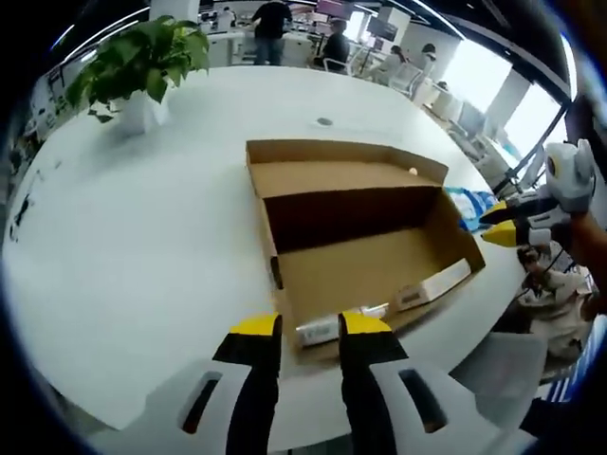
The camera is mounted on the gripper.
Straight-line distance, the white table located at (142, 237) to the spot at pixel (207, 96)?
About 483 millimeters
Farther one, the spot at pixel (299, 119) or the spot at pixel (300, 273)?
The spot at pixel (299, 119)
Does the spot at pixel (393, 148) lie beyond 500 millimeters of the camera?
No
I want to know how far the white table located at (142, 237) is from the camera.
About 217 millimeters
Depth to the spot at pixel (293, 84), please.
About 593 millimeters
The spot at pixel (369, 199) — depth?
About 246 millimeters
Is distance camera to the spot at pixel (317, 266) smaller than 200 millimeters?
No
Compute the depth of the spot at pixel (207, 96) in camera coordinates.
About 457 millimeters
